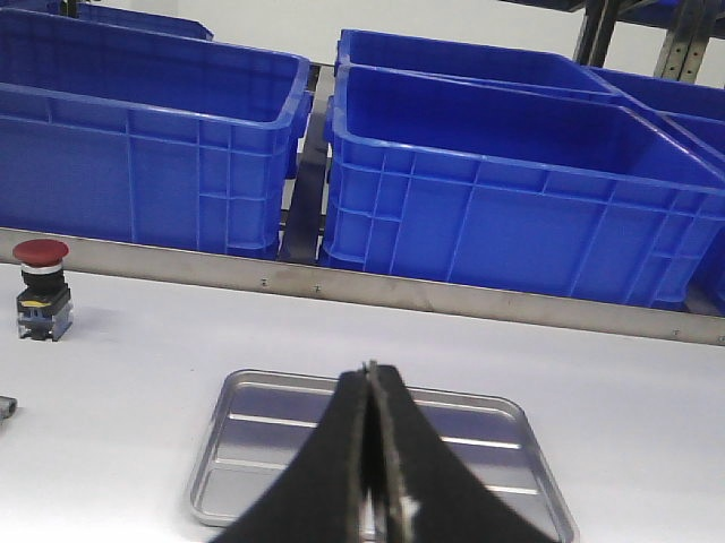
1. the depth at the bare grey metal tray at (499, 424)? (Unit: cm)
That's 43.8 cm.
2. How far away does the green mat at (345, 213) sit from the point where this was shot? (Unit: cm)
No green mat in view, so I can't say.
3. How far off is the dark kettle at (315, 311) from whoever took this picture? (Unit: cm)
No dark kettle in view, so I can't say.
